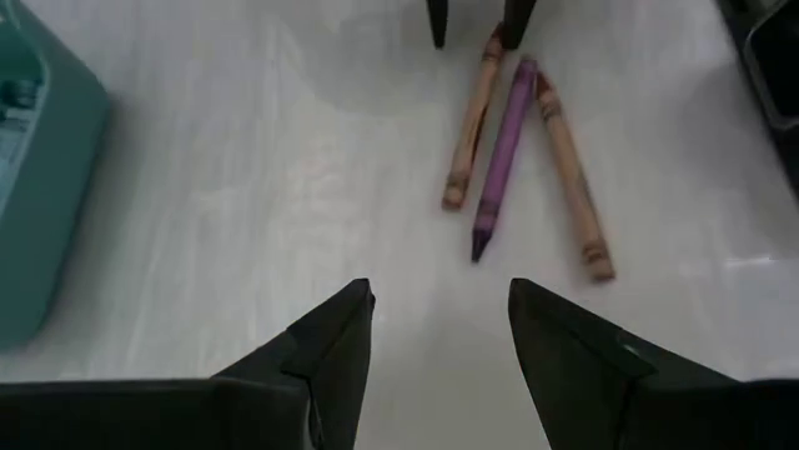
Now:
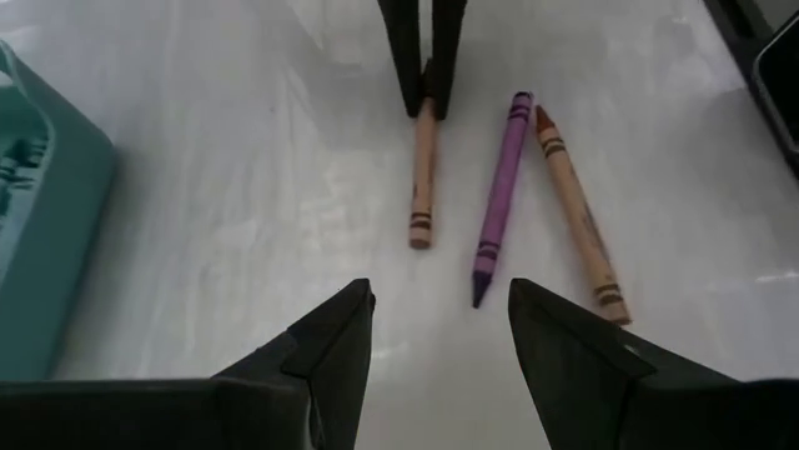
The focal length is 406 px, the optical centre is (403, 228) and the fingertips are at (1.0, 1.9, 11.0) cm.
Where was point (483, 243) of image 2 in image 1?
[484, 201]
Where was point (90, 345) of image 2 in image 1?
[88, 290]
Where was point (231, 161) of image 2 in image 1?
[228, 113]
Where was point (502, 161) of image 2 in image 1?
[505, 125]
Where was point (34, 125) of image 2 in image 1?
[23, 66]
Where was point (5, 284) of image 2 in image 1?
[3, 225]
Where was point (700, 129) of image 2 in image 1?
[692, 104]
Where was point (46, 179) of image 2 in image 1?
[43, 120]
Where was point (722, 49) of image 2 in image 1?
[717, 21]
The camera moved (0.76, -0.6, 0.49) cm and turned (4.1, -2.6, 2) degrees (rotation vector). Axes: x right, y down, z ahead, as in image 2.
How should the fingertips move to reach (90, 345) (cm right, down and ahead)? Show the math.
In image 1: (88, 290)
Lens distortion: small
Without the rotation = (88, 290) rotated by (-4.1, 2.6, -2) degrees = (115, 328)
Parallax in x = 115 - 90 = 25 px
Pixels from centre = 115 - 403 = -288 px
Depth = (focal length * move right - pixels from centre * move ahead) / parallax = (406 * 0.76 - (-288) * 0.49) / 25 = (308.56 - (-141.12)) / 25 = 449.68 / 25 = 18.0 cm
Right of the camera: about -14.1 cm
Down from the camera: about 5.3 cm
From the fingertips = (right, down, depth) - fingertips = (-14.1, 5.3, 18.0) - (1.0, 1.9, 11.0) = (-15.1, 3.4, 7.0) cm
Is that point where the fingertips would close? no
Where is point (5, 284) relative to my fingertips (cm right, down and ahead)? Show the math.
In image 1: (3, 225)
Lens distortion: small
Without the rotation = (3, 225) rotated by (-4.1, 2.6, -2) degrees = (37, 267)
Parallax in x = 37 - 5 = 32 px
Pixels from centre = 37 - 403 = -366 px
Depth = (focal length * move right - pixels from centre * move ahead) / parallax = (406 * 0.76 - (-366) * 0.49) / 32 = (308.56 - (-179.34)) / 32 = 487.9 / 32 = 15.2 cm
Right of the camera: about -15.1 cm
Down from the camera: about 2.1 cm
From the fingertips = (right, down, depth) - fingertips = (-15.1, 2.1, 15.2) - (1.0, 1.9, 11.0) = (-16.1, 0.2, 4.2) cm
Is that point where the fingertips would close? no
